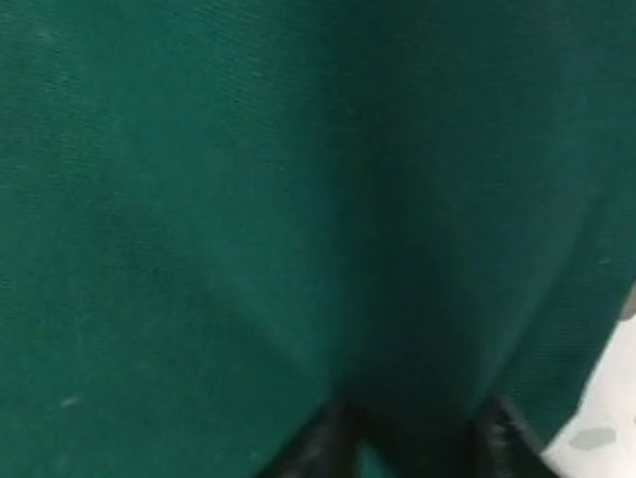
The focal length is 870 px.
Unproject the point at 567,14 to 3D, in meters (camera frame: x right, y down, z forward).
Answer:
(0.040, -0.036, 0.135)

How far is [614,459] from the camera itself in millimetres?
208

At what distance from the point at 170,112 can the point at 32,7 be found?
0.094ft

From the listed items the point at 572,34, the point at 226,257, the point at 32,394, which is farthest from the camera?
the point at 32,394

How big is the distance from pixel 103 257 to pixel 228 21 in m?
0.064

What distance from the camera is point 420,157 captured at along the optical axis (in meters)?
0.136

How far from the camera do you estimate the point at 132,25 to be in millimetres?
143

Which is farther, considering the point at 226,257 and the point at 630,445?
the point at 630,445

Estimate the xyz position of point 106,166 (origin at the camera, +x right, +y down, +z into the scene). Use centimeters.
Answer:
(-3.8, -1.3, 16.8)

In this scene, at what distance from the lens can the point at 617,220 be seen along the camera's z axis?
158 mm

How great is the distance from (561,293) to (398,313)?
1.50 inches

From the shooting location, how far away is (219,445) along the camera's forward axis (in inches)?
7.67

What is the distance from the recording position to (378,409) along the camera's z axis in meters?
0.143

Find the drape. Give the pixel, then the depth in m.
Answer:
[186,54], 0.140 m

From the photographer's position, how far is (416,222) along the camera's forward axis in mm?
138

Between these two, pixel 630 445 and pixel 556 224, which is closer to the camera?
pixel 556 224

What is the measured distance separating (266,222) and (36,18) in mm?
51

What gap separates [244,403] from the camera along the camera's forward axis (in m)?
0.188
